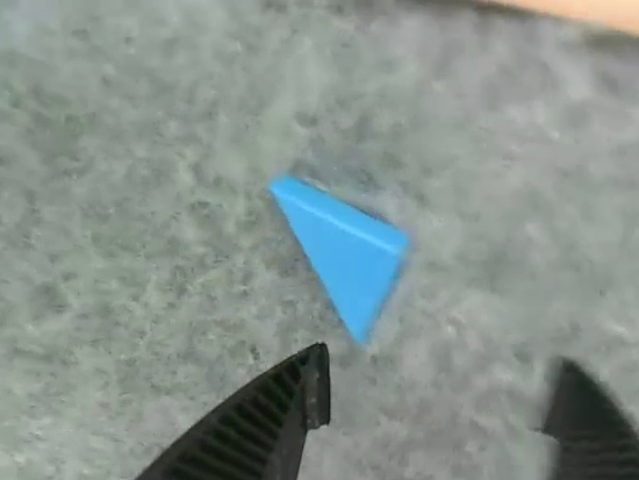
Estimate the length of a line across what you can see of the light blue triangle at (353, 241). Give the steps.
Physical size ≈ 2.2 cm
Edge pixels: (311, 265), (386, 223)
Apparent size = √((386 - 311)² + (265 - 223)²) = 86 px
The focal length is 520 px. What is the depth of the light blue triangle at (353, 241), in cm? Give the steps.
Depth = focal length · physical size / apparent size = 520 · 2.2 / 86 = 13.3 cm
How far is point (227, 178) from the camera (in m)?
0.128
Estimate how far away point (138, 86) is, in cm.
11.9
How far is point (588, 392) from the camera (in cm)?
10.7
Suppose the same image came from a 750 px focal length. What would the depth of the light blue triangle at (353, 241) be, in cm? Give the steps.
Depth = focal length · physical size / apparent size = 750 · 2.2 / 86 = 19.2 cm
